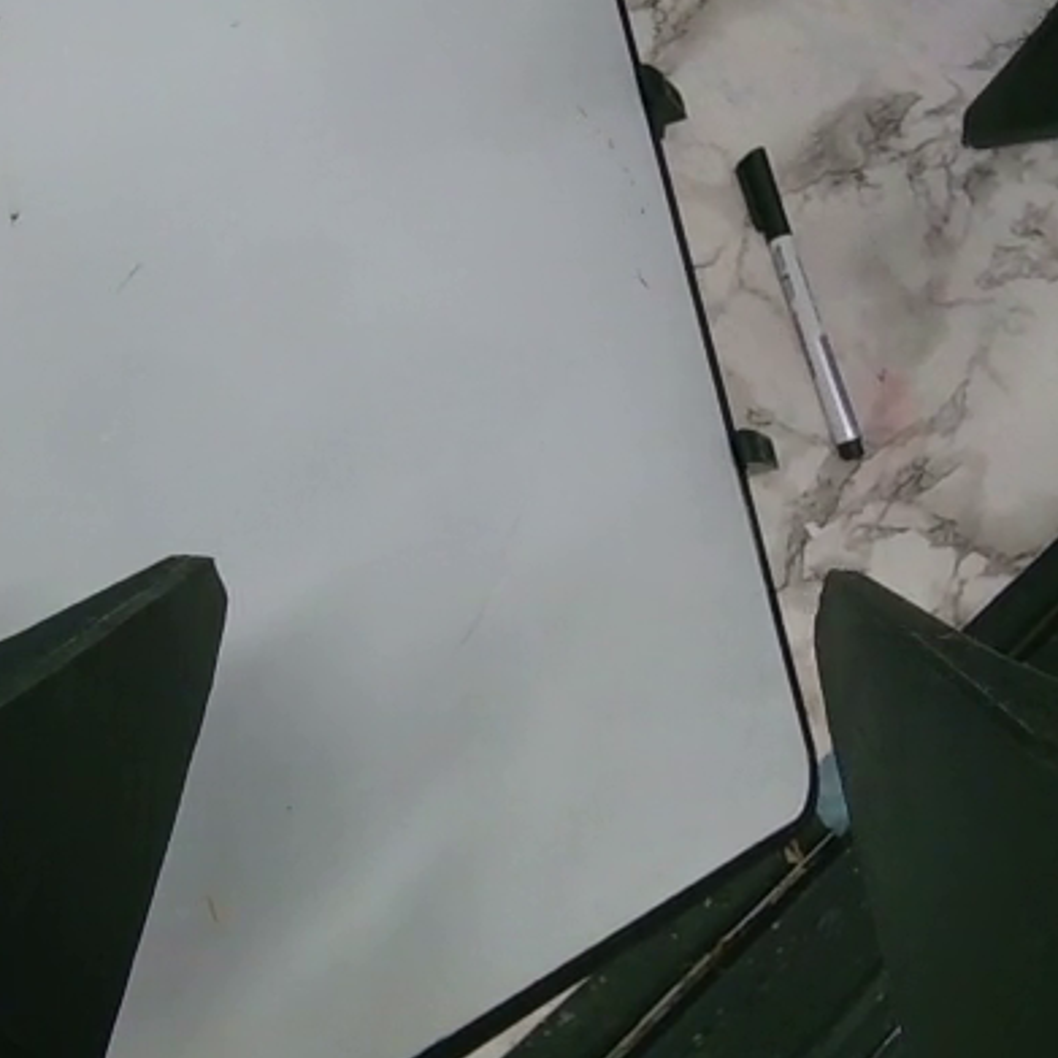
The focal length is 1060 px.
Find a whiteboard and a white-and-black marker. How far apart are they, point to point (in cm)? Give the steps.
Whiteboard: pixel (258, 242), depth ≈ 24.3 cm
White-and-black marker: pixel (756, 182), depth ≈ 46.0 cm
Difference in the image plane ≈ 17.2 cm
Depth difference = 46.0 − 24.3 = 21.7 cm
Straight-line distance = √(difference in the image plane² + depth difference²) = √(17.2² + 21.7²) = 27.7 cm
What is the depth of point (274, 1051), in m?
0.193
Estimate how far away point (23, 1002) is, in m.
0.097
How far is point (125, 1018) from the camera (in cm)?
17.4
